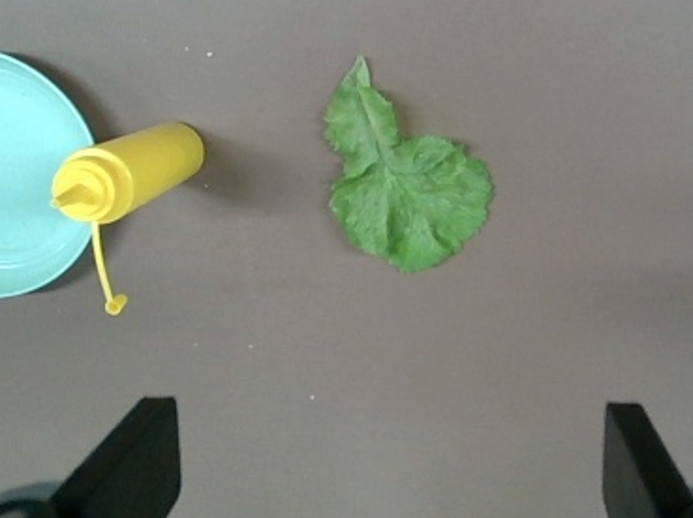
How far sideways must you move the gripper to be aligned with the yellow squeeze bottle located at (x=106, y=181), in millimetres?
186 millimetres to the left
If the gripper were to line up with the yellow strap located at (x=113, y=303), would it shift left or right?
Left
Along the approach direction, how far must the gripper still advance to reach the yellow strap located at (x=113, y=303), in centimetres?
Approximately 30.8 centimetres
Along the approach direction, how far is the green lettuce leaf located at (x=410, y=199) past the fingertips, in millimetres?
Approximately 406 millimetres
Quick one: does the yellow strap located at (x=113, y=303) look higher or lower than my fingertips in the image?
Higher
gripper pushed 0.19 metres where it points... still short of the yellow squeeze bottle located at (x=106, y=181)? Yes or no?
Yes
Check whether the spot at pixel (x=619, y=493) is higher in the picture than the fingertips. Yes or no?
No
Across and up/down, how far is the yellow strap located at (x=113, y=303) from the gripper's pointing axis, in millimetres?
205 millimetres to the left, 73 millimetres down
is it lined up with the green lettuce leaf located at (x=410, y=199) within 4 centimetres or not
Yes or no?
Yes
